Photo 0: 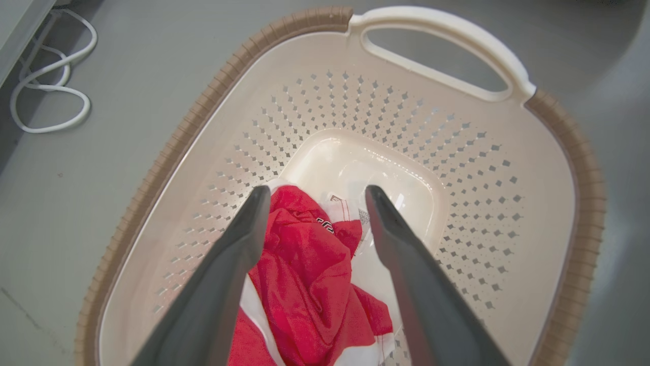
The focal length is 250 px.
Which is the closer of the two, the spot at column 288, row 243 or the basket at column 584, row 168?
The basket at column 584, row 168
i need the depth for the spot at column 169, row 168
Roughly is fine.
17 centimetres
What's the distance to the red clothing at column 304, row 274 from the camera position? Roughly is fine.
22 centimetres
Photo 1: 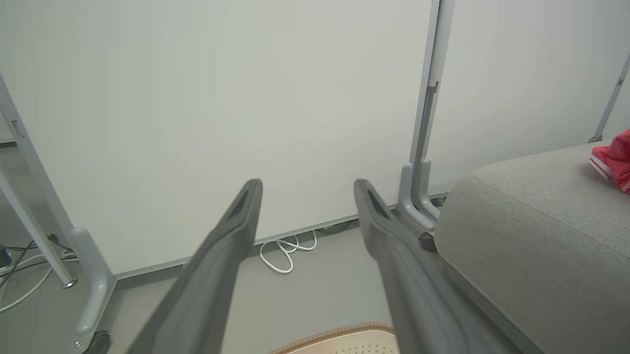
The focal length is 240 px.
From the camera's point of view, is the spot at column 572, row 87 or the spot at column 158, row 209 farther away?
The spot at column 572, row 87
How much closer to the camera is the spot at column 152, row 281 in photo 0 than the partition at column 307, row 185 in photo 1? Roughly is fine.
54 centimetres
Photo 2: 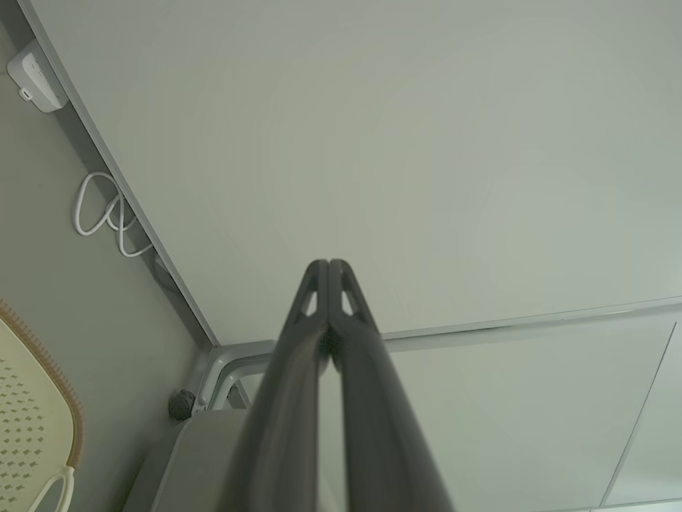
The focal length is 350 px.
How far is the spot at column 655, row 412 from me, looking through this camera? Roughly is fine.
100 centimetres
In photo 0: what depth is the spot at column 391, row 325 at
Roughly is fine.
23 centimetres
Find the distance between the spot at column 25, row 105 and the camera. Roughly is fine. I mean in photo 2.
55 centimetres
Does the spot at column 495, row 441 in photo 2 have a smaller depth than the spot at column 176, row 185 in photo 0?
No
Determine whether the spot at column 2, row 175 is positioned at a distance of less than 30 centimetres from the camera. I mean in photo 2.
No
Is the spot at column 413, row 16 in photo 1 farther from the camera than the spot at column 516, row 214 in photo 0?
Yes
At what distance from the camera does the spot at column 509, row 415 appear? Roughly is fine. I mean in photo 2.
108 centimetres
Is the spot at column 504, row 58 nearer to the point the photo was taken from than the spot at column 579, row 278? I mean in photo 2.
Yes
